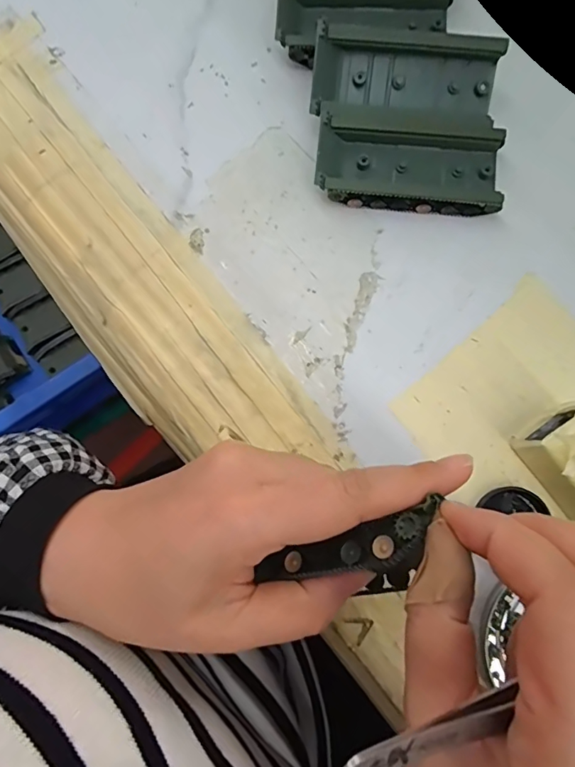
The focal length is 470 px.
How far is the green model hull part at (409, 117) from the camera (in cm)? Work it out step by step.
Endpoints: (318, 131), (505, 131)
Actual span ≈ 10.1 cm
Apparent span = 505 - 318 = 187 px
Distance from the camera = focal length · actual span / apparent span = 470 · 10.1 / 187 = 25.4 cm
